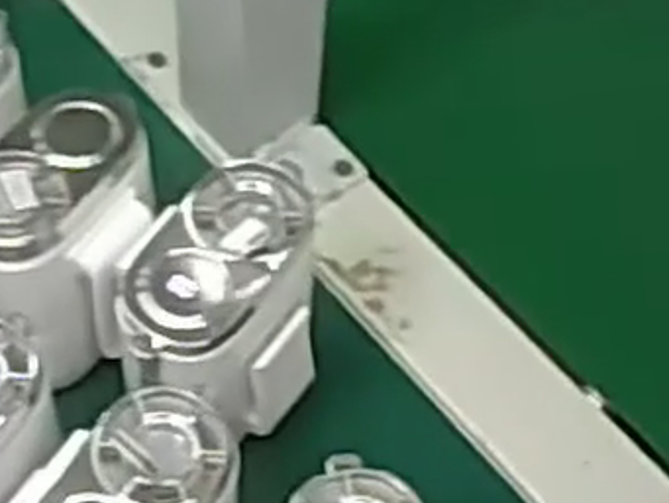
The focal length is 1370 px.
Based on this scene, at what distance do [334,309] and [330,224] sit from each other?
0.037 m

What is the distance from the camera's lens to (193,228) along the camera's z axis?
399 mm

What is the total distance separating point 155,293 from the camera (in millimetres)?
386

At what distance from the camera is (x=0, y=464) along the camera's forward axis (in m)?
0.369

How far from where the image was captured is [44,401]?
1.225 feet

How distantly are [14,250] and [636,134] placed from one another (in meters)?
0.250

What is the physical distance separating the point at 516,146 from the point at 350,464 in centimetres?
21.2

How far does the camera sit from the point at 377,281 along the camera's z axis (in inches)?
19.18

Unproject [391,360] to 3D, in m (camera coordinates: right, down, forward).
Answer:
(0.019, 0.037, 0.469)

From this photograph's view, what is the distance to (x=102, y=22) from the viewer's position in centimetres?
55.0

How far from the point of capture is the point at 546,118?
536 millimetres

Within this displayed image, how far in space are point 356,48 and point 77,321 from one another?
171mm

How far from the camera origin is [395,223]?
0.504 meters

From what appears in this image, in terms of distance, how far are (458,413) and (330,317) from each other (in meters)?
0.054

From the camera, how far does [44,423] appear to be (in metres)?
0.375

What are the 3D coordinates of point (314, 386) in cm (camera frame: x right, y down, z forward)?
(-0.7, 4.3, 44.0)

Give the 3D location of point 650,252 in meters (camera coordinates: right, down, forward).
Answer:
(0.115, 0.001, 0.526)
